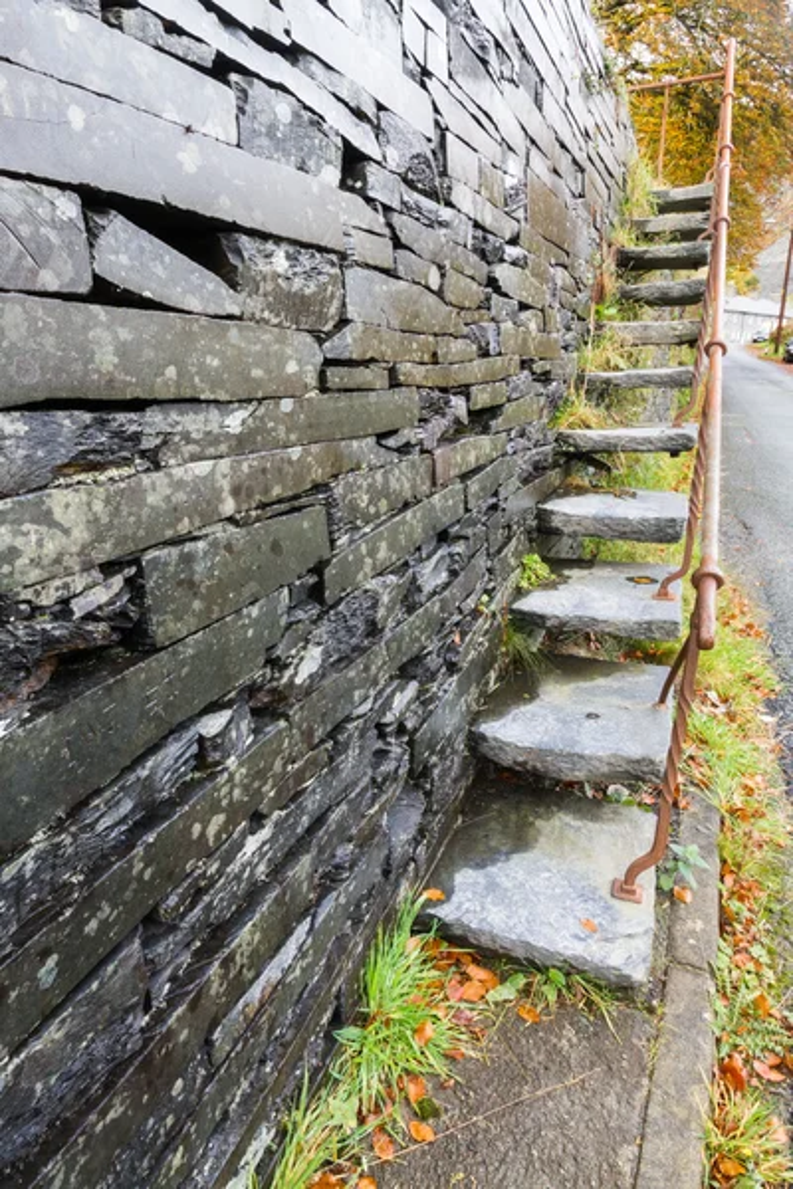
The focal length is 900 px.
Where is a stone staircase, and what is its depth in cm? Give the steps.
Pixel: (587, 702)
Edge pixels: (534, 958), (677, 191)
Size in the image = sqrt((677 - 534)^2 + (958 - 191)^2) = 780 px
Real size: about 244.3 cm
Depth = focal length * real size / size in the image = 900 * 244.3 / 780 = 281.9 cm
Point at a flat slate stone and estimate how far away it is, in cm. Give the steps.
Pixel: (550, 882)
Edge pixels: (449, 843), (653, 924)
Size in the image = sqrt((653 - 449)^2 + (924 - 843)^2) = 219 px
Real size: about 62.4 cm
Depth = focal length * real size / size in the image = 900 * 62.4 / 219 = 256.4 cm
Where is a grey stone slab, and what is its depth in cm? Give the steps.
Pixel: (278, 425)
Edge pixels: (145, 436), (417, 413)
Size in the image = sqrt((417 - 145)^2 + (436 - 413)^2) = 273 px
Real size: about 49.7 cm
Depth = focal length * real size / size in the image = 900 * 49.7 / 273 = 163.8 cm
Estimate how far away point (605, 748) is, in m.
2.662
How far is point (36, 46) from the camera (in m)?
1.218
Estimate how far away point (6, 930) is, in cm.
125.9
